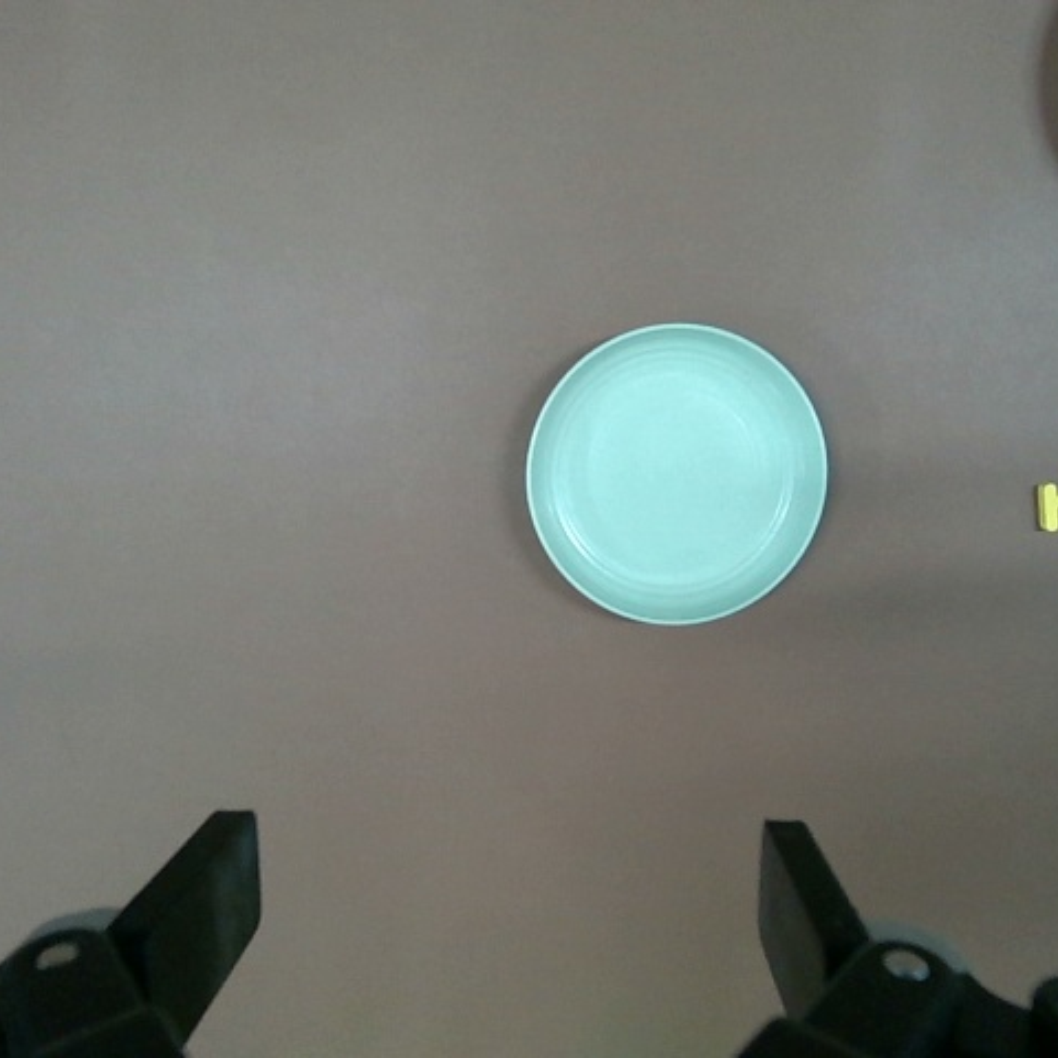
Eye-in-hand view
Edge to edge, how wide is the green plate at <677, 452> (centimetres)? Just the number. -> 19.9
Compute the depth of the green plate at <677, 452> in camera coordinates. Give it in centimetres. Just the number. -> 58.4
